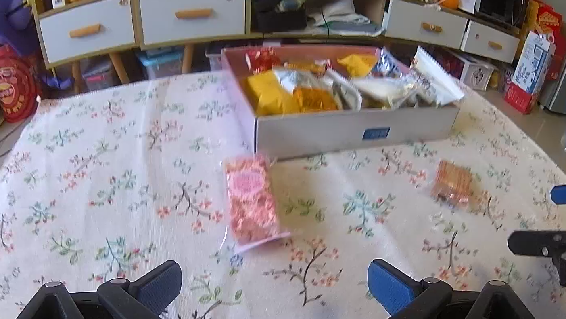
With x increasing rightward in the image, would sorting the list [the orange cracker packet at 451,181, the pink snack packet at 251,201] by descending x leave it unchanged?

yes

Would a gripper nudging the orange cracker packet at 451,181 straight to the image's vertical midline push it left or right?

left

